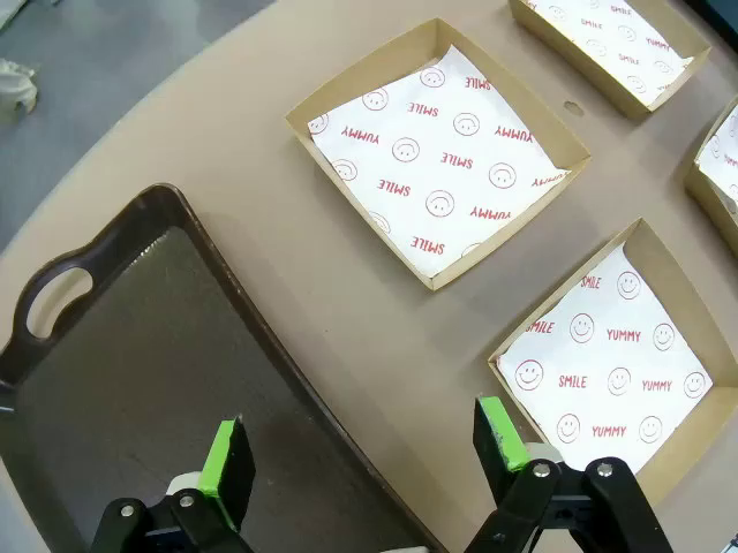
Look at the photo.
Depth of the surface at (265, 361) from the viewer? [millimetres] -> around 246 mm
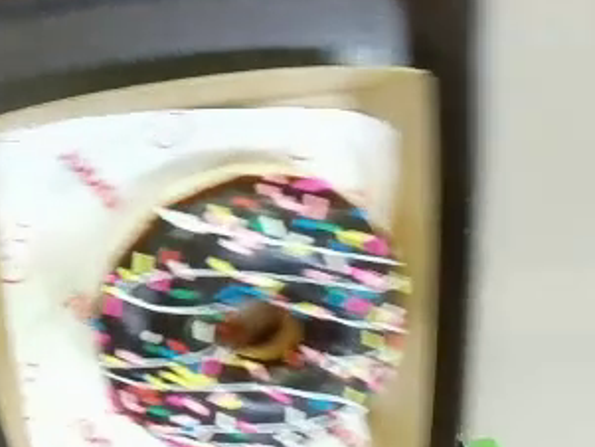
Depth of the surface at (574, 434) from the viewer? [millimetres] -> around 322 mm
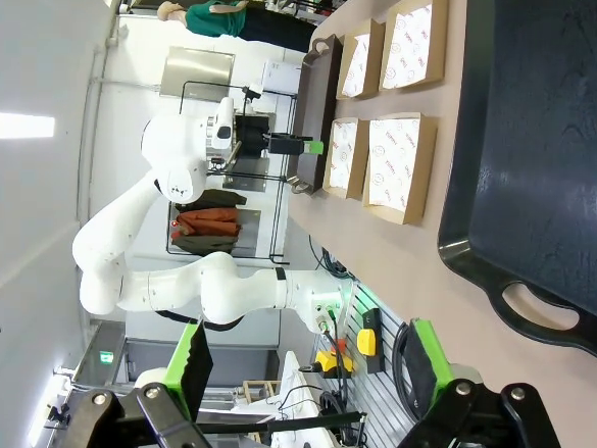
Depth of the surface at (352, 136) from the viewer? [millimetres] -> around 647 mm
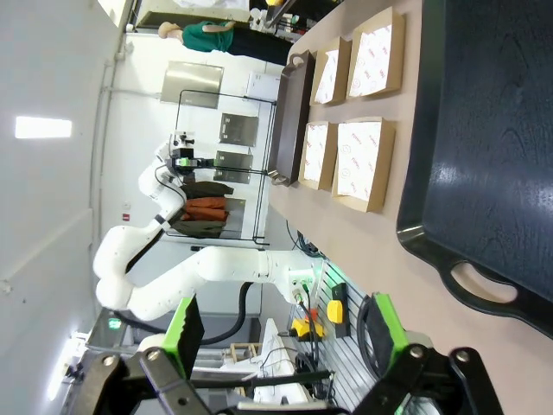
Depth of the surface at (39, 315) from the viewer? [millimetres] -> around 2265 mm
